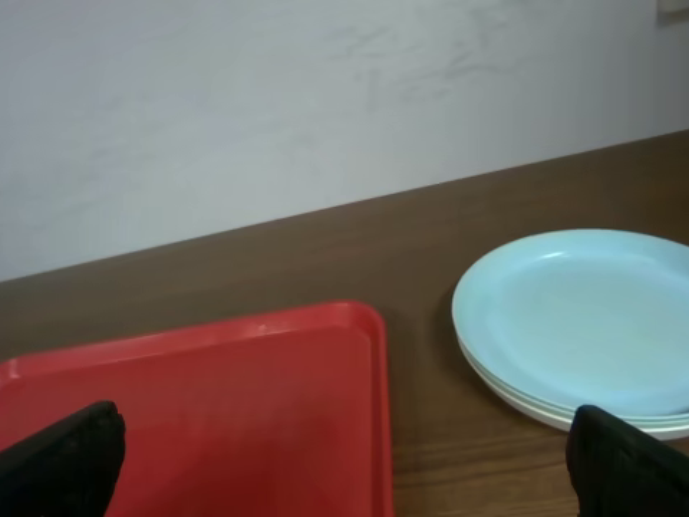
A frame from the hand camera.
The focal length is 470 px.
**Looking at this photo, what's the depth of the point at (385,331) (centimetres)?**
Depth: 36.0 centimetres.

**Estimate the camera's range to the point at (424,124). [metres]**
Roughly 0.582 metres.

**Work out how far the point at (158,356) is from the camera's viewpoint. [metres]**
Estimated at 0.429 metres.

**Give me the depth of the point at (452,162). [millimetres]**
I'd say 605 millimetres.

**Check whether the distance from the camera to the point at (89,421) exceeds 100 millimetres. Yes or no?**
no

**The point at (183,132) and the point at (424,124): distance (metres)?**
0.306 metres

